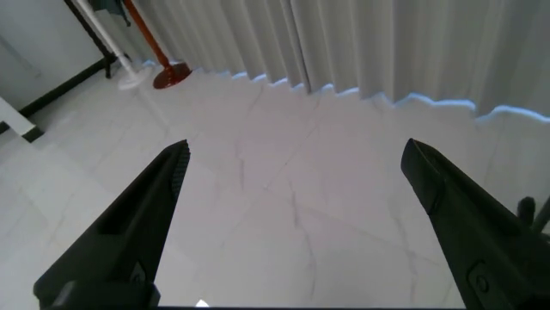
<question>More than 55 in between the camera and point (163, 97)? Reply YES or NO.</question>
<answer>YES.</answer>
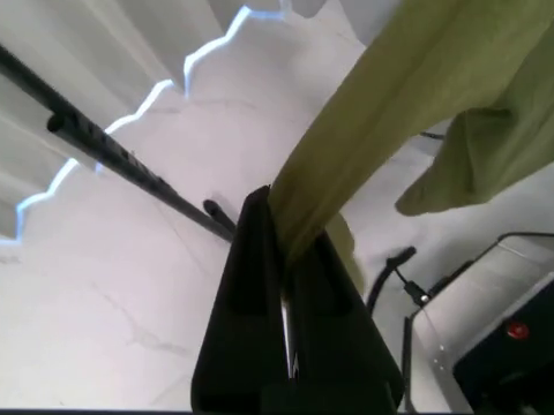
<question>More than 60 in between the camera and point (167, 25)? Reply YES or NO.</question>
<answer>NO.</answer>
